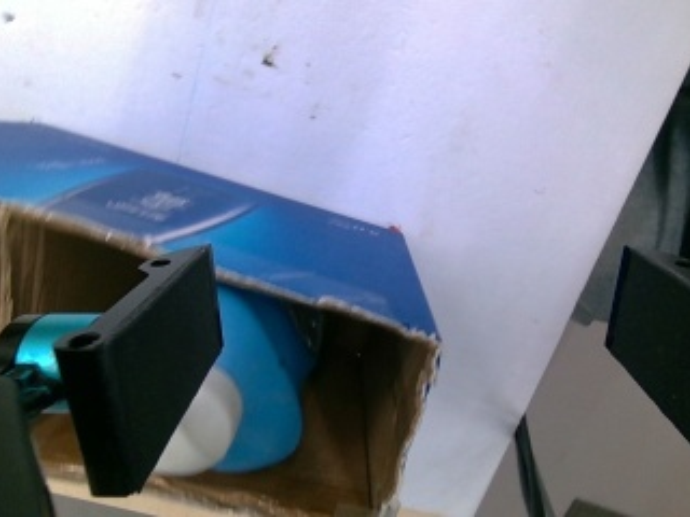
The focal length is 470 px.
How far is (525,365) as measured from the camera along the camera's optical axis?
0.355 meters

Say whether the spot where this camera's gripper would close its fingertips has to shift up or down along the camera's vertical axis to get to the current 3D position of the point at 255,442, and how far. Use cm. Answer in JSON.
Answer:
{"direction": "down", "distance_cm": 6.0}

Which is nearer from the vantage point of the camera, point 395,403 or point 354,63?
point 395,403

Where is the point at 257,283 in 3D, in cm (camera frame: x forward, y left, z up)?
(15.8, 2.9, -0.8)

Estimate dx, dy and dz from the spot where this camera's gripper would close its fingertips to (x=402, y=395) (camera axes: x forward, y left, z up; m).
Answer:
(0.091, -0.009, -0.053)

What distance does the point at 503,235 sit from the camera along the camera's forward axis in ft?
1.072

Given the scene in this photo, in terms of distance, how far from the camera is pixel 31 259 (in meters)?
0.170

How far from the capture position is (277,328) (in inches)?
6.91

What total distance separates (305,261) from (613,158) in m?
0.242

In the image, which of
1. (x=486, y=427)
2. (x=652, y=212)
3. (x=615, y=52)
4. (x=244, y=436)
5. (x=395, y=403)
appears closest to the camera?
(x=244, y=436)

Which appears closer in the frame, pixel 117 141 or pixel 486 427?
pixel 117 141

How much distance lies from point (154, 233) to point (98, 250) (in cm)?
6.7

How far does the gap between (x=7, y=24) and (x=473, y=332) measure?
36.6cm

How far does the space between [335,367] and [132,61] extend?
0.233 meters

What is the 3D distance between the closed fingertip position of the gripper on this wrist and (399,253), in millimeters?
158

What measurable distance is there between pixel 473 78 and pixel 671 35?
0.431 feet

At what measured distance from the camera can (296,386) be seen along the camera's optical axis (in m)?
0.181

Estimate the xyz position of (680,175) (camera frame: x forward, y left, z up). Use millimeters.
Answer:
(423, -319, 79)

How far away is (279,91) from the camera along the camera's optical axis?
304 mm

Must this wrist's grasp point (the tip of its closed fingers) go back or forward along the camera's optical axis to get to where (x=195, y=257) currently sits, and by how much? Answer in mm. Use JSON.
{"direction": "back", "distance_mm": 19}

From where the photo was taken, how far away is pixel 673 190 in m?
0.425

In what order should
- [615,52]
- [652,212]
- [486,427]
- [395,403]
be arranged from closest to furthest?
1. [395,403]
2. [615,52]
3. [486,427]
4. [652,212]

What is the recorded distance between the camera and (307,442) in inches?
9.07

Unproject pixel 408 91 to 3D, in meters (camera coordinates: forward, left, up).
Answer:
(0.302, -0.042, 0.108)

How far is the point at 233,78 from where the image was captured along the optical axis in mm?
302

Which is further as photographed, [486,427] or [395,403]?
[486,427]
